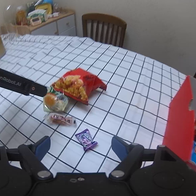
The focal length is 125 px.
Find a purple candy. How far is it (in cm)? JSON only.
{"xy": [86, 140], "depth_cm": 23.2}
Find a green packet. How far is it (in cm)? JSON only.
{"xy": [54, 102], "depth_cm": 26.1}
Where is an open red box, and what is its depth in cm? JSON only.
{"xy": [179, 120], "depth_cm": 17.8}
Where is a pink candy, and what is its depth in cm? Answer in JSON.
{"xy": [61, 119], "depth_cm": 25.7}
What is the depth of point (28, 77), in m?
0.366
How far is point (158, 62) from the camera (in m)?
0.406
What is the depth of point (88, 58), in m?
0.416
